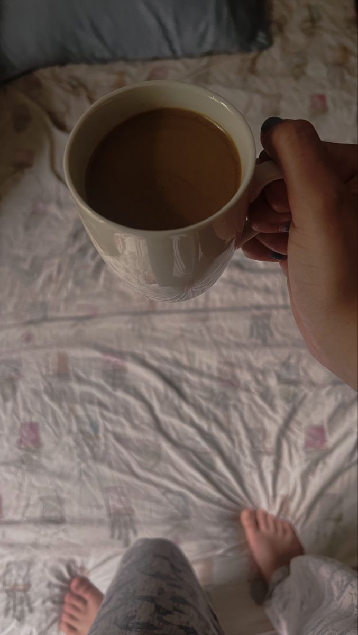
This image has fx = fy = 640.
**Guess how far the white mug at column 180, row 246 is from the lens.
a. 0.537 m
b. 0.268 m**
b

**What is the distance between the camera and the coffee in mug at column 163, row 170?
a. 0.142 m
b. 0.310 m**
b

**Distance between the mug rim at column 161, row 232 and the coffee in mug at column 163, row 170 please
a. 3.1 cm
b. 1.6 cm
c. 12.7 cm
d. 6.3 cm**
d

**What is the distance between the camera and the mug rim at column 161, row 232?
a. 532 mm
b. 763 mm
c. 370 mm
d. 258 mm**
d

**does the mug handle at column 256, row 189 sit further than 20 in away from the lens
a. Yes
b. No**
b

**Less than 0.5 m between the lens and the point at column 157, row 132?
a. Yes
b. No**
a

